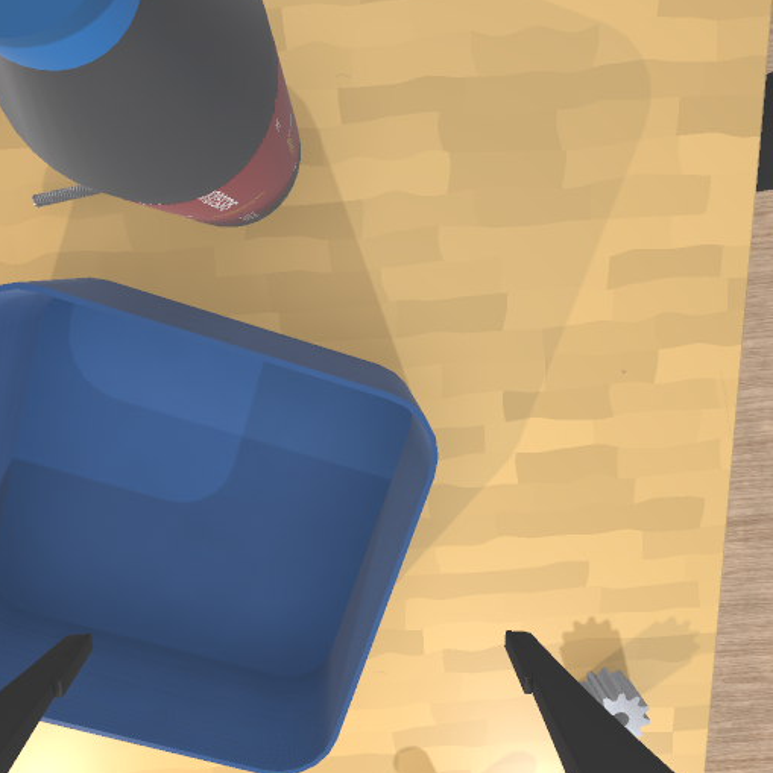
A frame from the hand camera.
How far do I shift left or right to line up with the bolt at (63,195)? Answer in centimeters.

The left/right gap between the gripper fingers and the bolt at (63,195) measures 9.8 cm left.

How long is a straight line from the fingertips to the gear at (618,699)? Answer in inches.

The gear at (618,699) is located 8.2 in from the end effector's fingertips.

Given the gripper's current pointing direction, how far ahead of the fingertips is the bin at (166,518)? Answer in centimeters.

Ignoring sideways offset, the bin at (166,518) is ahead of the fingertips along the tool axis by 12.0 cm.

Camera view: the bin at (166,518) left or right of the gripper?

To line up with the bin at (166,518), the gripper must shift left.

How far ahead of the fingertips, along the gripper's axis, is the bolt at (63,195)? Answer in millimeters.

Counting only the direction the gripper points, the bolt at (63,195) is ahead of the jaw tips by 117 mm.

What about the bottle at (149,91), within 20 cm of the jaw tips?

yes

